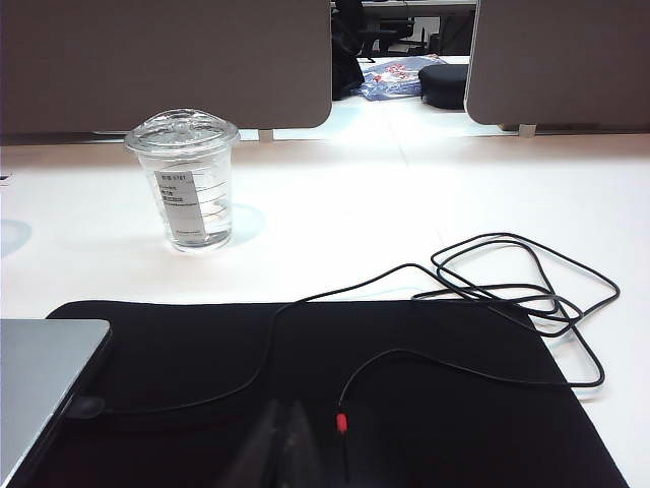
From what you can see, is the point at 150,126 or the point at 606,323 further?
the point at 150,126

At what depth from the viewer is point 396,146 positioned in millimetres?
697

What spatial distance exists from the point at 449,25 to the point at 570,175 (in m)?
3.096

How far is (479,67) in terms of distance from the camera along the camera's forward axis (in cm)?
67.1

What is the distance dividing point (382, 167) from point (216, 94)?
26.6 cm

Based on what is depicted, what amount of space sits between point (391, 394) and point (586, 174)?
0.465 metres

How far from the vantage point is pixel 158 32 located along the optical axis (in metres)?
0.622

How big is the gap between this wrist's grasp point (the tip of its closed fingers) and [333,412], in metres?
0.188

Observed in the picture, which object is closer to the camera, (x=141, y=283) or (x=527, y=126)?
(x=141, y=283)

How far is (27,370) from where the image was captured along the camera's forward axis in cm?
27.6

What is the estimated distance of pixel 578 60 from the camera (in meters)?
0.662

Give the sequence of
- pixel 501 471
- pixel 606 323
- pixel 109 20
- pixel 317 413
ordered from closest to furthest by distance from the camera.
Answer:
pixel 501 471, pixel 317 413, pixel 606 323, pixel 109 20

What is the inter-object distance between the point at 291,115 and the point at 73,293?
42.3 centimetres

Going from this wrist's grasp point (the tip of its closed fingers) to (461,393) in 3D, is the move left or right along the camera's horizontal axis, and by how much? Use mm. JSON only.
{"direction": "right", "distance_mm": 89}

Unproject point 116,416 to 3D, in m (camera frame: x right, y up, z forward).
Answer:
(-0.125, -0.101, 0.270)

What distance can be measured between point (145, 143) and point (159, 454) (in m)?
0.247

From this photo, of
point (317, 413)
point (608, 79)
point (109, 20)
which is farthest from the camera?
point (608, 79)

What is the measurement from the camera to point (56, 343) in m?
0.296

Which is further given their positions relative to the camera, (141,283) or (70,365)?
(141,283)

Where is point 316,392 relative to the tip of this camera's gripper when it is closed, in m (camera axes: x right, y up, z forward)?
(0.000, -0.055, 0.189)

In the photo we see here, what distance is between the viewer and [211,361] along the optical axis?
12.13 inches

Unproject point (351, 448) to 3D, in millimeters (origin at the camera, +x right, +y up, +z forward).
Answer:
(11, -112, 252)

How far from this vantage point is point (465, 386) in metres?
0.289

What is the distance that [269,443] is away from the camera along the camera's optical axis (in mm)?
84

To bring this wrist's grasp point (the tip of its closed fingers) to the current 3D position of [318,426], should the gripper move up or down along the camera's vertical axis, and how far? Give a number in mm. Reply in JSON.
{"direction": "down", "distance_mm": 68}

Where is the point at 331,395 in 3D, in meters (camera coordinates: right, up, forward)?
(0.000, -0.094, 0.282)

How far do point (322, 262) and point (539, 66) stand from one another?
480 mm
